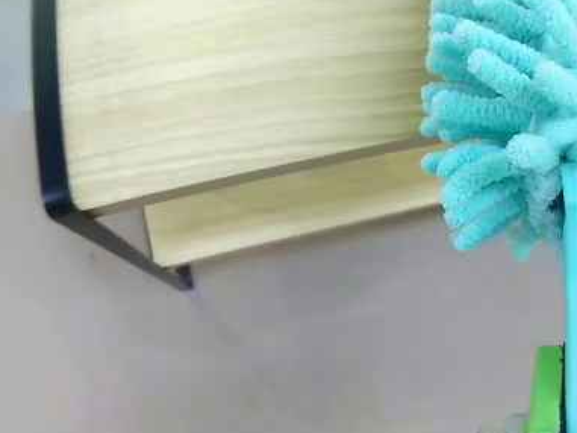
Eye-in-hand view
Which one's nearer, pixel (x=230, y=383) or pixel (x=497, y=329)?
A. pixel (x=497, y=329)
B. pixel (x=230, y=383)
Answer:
B.
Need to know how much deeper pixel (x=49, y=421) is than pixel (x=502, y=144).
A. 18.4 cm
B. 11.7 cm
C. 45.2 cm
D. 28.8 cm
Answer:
D.
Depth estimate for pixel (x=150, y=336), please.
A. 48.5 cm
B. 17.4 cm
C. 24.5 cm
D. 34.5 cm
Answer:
A.
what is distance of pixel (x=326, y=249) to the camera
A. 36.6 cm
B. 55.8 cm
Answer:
B.
